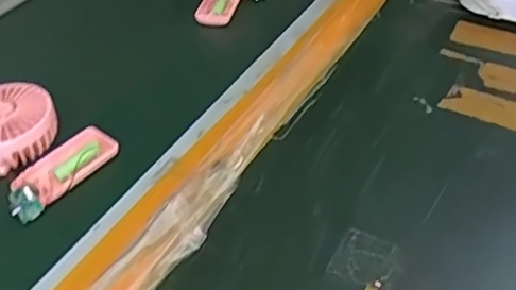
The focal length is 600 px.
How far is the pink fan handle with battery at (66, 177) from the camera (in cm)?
56.2
